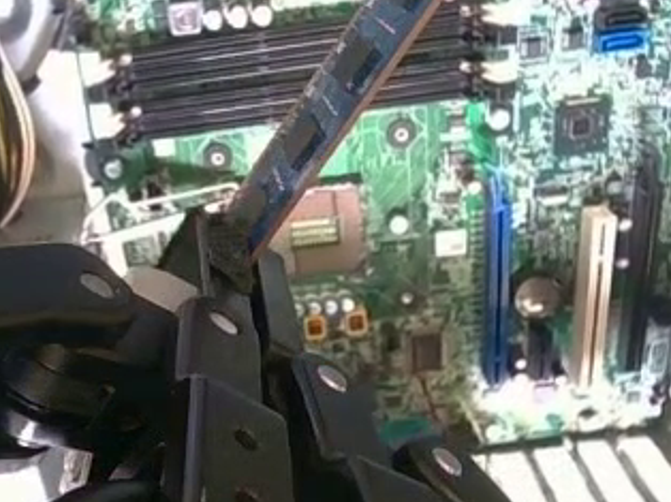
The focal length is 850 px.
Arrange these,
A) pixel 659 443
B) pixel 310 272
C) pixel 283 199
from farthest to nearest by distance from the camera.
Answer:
pixel 659 443 → pixel 310 272 → pixel 283 199

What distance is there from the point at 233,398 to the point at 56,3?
26.7cm

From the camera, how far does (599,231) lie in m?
0.37

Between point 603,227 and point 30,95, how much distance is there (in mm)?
241

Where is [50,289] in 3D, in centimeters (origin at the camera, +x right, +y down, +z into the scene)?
(-3.5, 0.5, 10.1)

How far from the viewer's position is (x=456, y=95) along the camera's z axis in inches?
13.51

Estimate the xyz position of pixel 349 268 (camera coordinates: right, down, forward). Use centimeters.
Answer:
(0.5, 0.8, 37.5)

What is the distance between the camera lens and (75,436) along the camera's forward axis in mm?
104

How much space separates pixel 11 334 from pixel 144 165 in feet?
0.86

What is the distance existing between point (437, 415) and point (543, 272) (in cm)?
8.6

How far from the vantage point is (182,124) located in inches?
13.23

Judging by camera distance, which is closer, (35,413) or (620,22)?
(35,413)

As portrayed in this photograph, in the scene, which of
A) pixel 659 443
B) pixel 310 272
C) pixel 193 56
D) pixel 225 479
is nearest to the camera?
pixel 225 479

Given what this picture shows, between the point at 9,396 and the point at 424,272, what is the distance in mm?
294

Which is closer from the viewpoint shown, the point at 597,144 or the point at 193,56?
the point at 193,56

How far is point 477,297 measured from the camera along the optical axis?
0.39 metres

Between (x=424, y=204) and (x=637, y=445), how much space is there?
0.17 meters

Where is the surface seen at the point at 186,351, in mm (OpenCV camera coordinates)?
(-19, 13, 109)

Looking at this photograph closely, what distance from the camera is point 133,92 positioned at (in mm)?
327

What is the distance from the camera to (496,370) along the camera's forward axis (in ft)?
1.33

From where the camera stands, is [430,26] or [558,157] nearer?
[430,26]

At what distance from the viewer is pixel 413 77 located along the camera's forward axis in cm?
34.0

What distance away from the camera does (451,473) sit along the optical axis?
0.378 ft
